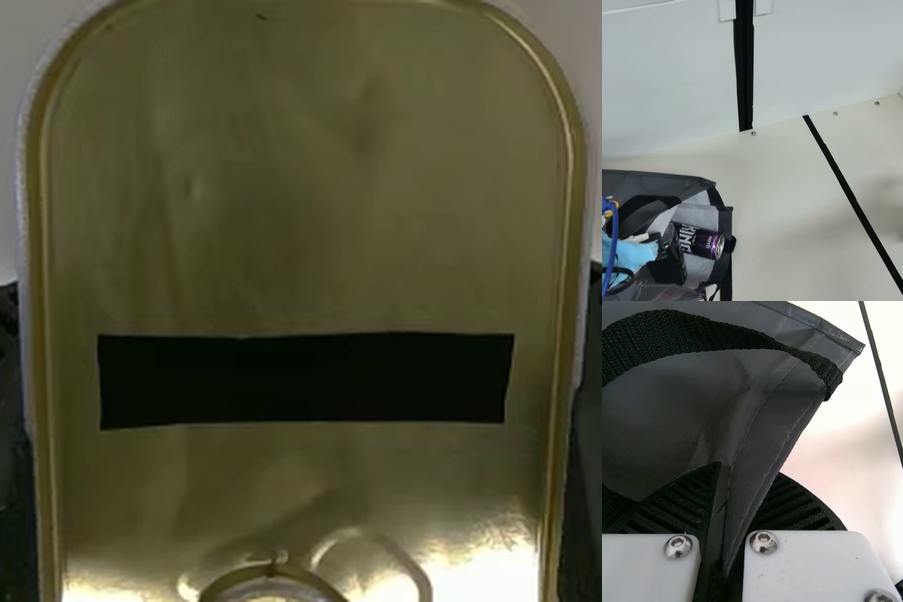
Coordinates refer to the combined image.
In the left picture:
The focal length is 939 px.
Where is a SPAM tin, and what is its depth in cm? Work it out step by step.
Pixel: (318, 203)
Edges: (24, 386), (577, 386)
Span in pixels = 577 - 24 = 553 px
Physical span ~ 5.5 cm
Distance = focal length * physical span / span in pixels = 939 * 5.5 / 553 = 9.3 cm
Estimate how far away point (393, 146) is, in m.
0.09
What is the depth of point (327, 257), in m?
0.09
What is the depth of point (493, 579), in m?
0.10
